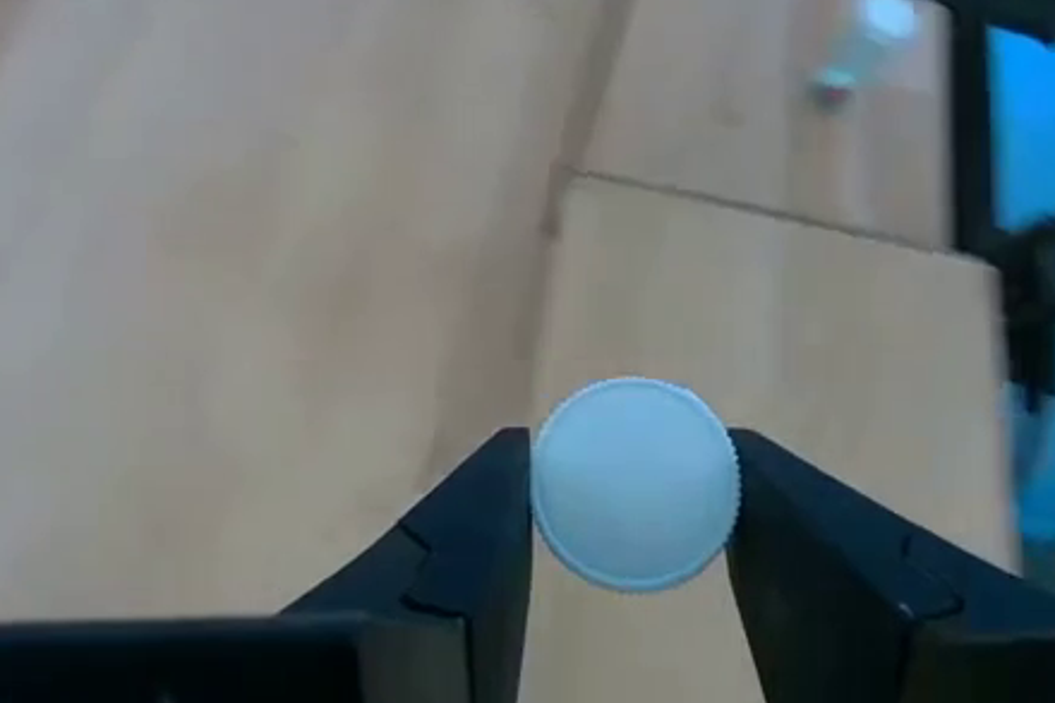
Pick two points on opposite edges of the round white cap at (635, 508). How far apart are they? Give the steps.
Actual size ≈ 2.6 cm
Opposite edges: (635, 377), (635, 589)
Size in pixels = 589 - 377 = 212 px
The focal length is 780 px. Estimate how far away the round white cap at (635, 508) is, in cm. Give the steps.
Distance from the camera = focal length · actual size / size in pixels = 780 · 2.6 / 212 = 9.6 cm
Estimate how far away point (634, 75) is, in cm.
41.1
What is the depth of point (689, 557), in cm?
9.3
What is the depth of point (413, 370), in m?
0.335
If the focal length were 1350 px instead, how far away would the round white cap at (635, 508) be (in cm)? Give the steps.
Distance from the camera = focal length · actual size / size in pixels = 1350 · 2.6 / 212 = 16.6 cm
